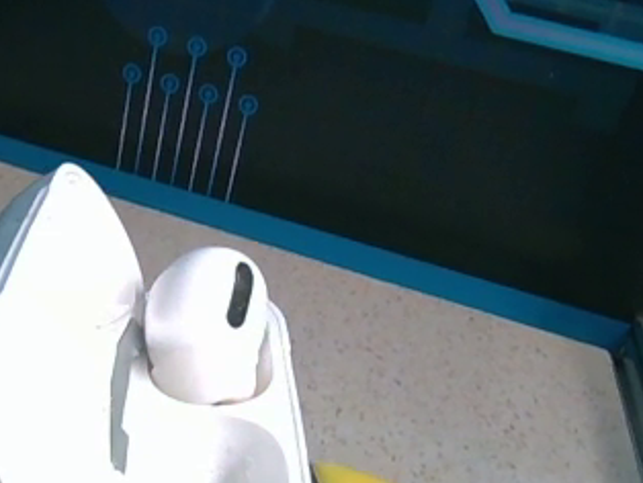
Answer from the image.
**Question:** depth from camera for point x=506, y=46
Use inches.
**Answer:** 25 inches

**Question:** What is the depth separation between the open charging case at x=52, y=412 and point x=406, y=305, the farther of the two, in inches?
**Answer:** 23 inches

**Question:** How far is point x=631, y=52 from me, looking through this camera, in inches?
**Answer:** 25 inches

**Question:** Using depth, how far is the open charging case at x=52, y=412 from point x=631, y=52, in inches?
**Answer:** 25 inches

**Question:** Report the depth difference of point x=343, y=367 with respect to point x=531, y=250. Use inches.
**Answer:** -6 inches

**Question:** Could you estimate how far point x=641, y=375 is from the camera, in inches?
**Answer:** 26 inches

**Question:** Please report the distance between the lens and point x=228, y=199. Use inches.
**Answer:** 29 inches

